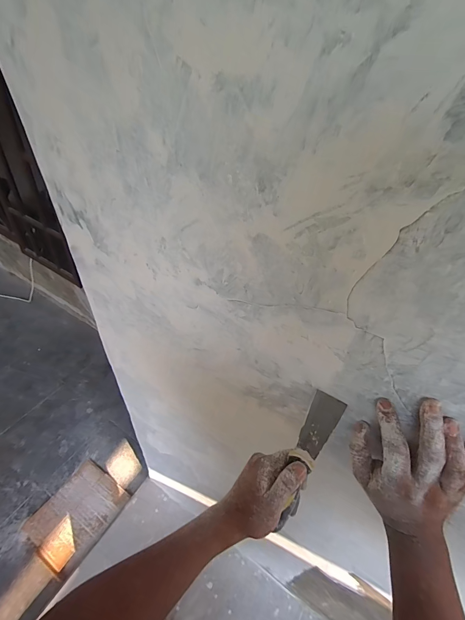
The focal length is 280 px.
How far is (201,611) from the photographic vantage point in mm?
1027

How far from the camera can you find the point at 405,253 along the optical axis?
210mm

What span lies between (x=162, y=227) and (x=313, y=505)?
787 mm

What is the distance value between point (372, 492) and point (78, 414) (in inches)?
63.79

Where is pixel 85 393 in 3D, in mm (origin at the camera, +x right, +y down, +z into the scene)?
(-891, 504, 1720)

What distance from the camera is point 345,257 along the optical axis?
0.236 metres

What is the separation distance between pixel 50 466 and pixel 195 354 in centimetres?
136.7

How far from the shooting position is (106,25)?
23.8 cm

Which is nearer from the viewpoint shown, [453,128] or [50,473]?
[453,128]

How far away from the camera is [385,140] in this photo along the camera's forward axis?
18.0 cm

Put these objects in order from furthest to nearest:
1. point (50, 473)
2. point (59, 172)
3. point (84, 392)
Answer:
point (84, 392) > point (50, 473) > point (59, 172)

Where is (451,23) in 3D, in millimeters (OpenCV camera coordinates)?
(109, -142, 140)

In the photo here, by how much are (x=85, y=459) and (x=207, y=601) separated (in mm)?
789

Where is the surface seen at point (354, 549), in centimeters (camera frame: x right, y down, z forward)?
(27.9, 54.6, 64.9)

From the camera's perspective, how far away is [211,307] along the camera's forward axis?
373 millimetres

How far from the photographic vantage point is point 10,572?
3.652ft

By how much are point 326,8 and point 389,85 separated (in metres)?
0.056

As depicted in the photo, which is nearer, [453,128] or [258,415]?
[453,128]

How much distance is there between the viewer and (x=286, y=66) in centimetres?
18.8

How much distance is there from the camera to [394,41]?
15.5 centimetres

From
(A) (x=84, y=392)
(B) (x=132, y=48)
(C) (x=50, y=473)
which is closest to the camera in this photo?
(B) (x=132, y=48)

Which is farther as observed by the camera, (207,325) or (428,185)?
(207,325)

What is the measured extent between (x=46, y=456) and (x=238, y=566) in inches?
39.72
